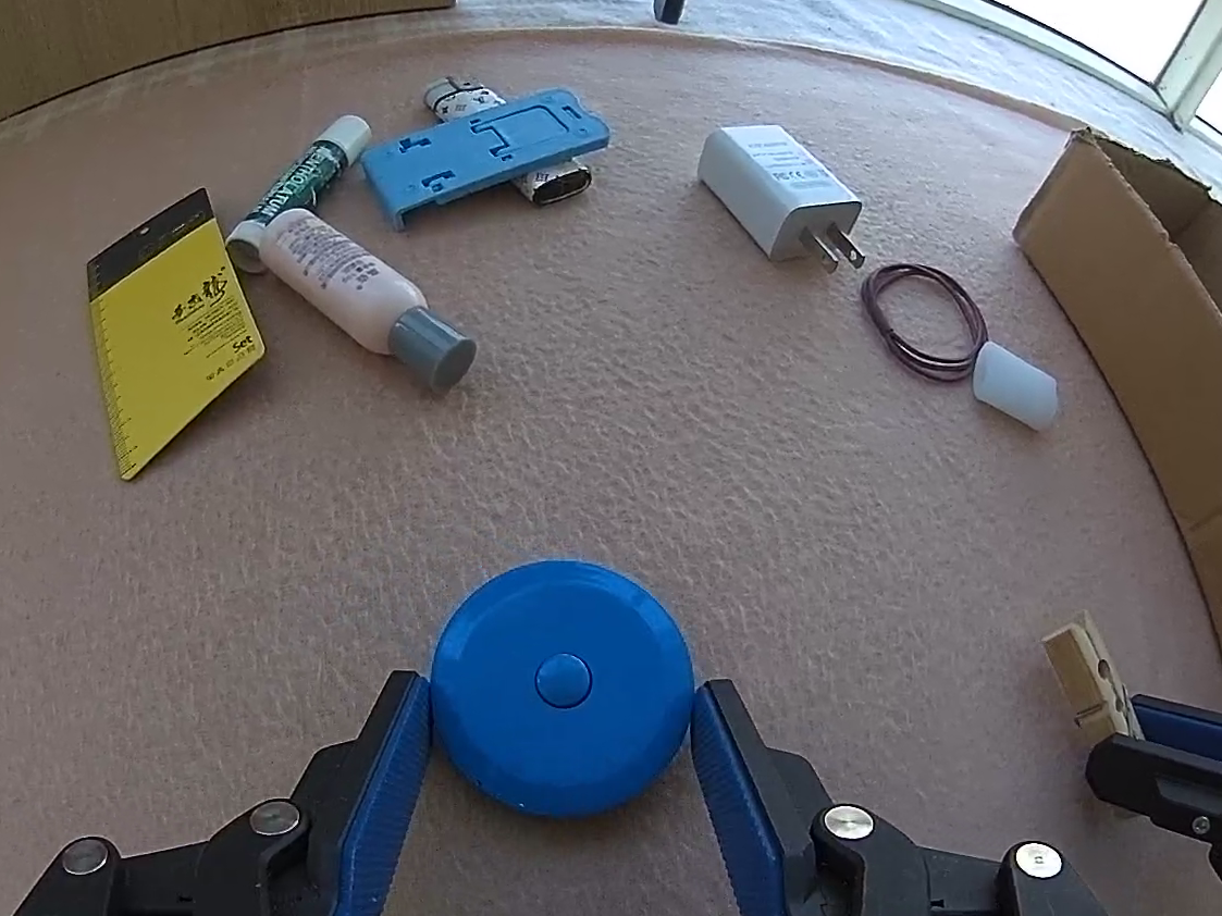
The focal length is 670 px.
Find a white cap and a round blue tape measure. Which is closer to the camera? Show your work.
White cap: pixel (1011, 387), depth ≈ 17.5 cm
Round blue tape measure: pixel (559, 632), depth ≈ 12.3 cm
Depths: 12.3 < 17.5
Closer: round blue tape measure
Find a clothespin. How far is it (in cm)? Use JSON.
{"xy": [1087, 676], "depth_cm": 12.8}
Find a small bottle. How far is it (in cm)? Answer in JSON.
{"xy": [353, 284], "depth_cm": 15.4}
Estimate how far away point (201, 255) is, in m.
0.168
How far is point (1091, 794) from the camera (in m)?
0.131
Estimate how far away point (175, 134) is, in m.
0.212
